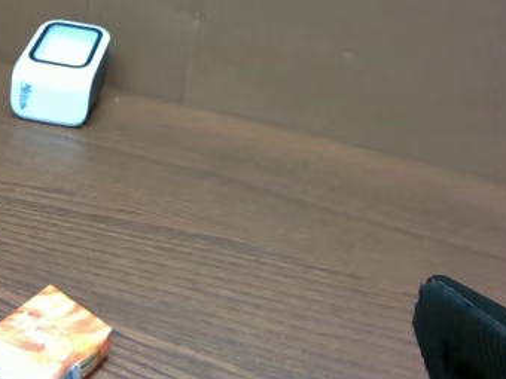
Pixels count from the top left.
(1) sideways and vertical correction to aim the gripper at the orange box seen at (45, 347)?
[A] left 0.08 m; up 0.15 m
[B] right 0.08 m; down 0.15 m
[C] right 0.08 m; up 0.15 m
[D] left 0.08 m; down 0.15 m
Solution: [D] left 0.08 m; down 0.15 m
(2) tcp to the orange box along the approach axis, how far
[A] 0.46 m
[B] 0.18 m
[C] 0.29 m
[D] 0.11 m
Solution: [D] 0.11 m
